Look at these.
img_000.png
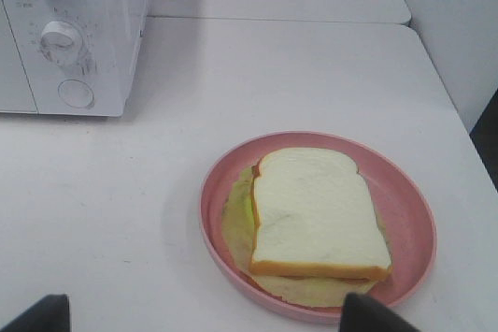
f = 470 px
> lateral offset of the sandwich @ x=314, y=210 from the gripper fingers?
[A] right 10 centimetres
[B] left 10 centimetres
A
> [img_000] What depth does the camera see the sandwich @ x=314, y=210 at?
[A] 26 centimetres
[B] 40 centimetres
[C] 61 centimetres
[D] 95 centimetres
B
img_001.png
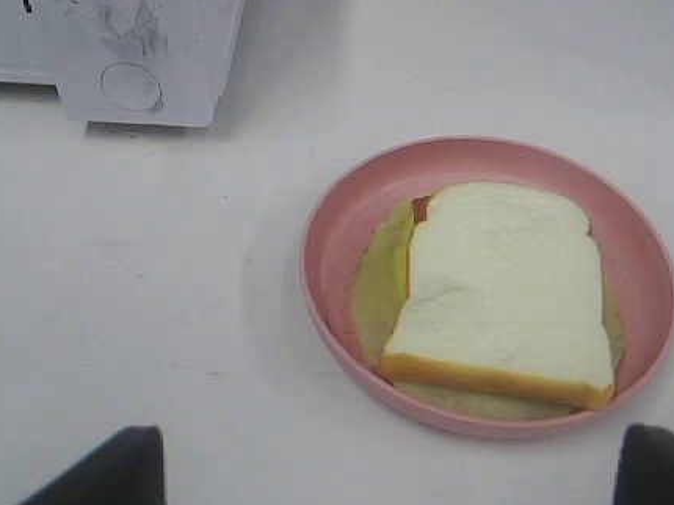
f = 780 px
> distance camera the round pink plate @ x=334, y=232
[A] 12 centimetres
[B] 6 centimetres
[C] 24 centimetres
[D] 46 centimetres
D
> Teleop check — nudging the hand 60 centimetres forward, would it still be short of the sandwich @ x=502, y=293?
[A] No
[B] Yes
A
